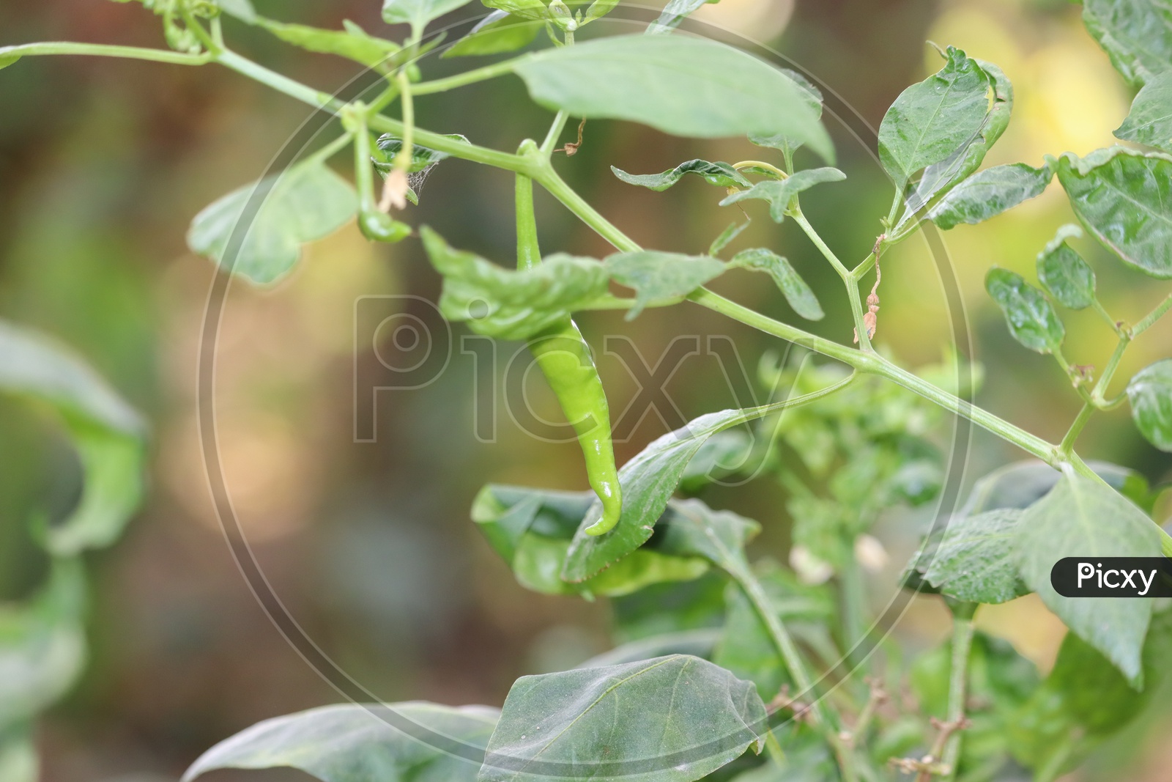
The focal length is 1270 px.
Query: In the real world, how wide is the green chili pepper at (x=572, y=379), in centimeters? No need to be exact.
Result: Around 1 centimeter.
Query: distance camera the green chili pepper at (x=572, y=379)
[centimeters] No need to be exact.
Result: Around 28 centimeters.
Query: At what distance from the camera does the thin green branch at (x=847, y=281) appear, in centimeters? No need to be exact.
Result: Around 28 centimeters.
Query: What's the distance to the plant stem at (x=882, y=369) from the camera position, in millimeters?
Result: Around 275 millimeters.
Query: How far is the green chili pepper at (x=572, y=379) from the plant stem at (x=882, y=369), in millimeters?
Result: Around 67 millimeters.
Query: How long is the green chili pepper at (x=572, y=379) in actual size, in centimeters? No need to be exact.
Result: Around 9 centimeters.
